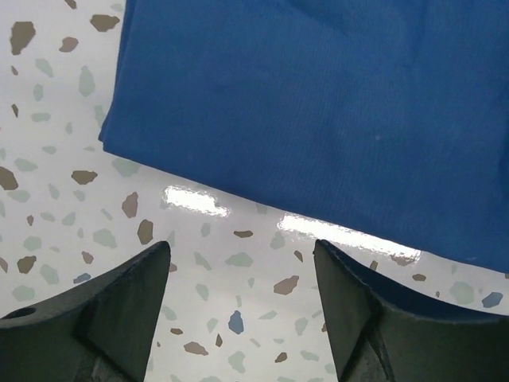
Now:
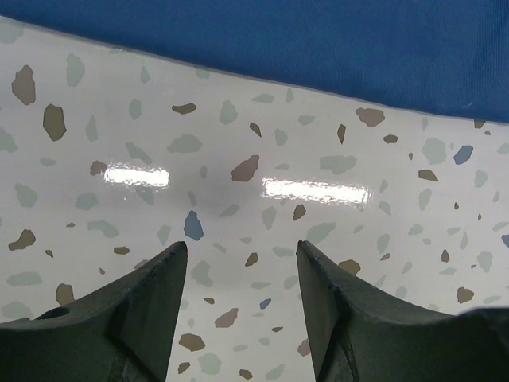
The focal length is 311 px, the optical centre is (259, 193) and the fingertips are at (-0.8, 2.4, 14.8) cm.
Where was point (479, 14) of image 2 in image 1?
[484, 189]
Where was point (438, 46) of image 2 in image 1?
[446, 208]
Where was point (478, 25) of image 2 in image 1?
[483, 198]
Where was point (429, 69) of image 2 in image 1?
[437, 225]
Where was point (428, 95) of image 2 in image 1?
[436, 244]
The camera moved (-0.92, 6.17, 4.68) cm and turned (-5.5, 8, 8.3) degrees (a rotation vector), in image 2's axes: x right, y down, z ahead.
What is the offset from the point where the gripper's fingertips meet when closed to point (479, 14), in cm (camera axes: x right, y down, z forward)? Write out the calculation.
Same point in image 1: (484, 189)
Lens distortion: small
Corrected for the turn = (484, 189) rotated by (5.5, -8, -8.3) degrees = (421, 133)
Disparity in y = 133 - 14 = 119 px
Pixels from centre = 133 - 193 = -60 px
Depth = (focal length * move down - pixels from centre * move ahead) / disparity = (311 * 6.17 - (-60) * 4.68) / 119 = (1918.87 - (-280.8)) / 119 = 2199.67 / 119 = 18.5 cm
Right of the camera ≈ 13.2 cm
Down from the camera ≈ -10.8 cm
Offset = (right, down, depth) - fingertips = (13.2, -10.8, 18.5) - (-0.8, 2.4, 14.8) = (14.0, -13.2, 3.7) cm
Is that point where the fingertips would close? no
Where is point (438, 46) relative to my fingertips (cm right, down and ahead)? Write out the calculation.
Same point in image 1: (446, 208)
Lens distortion: small
Corrected for the turn = (446, 208) rotated by (5.5, -8, -8.3) degrees = (390, 156)
Disparity in y = 156 - 46 = 110 px
Pixels from centre = 156 - 193 = -37 px
Depth = (focal length * move down - pixels from centre * move ahead) / disparity = (311 * 6.17 - (-37) * 4.68) / 110 = (1918.87 - (-173.16)) / 110 = 2092.03 / 110 = 19.0 cm
Right of the camera ≈ 11.1 cm
Down from the camera ≈ -9.1 cm
Offset = (right, down, depth) - fingertips = (11.1, -9.1, 19.0) - (-0.8, 2.4, 14.8) = (11.9, -11.5, 4.2) cm
Is that point where the fingertips would close? no
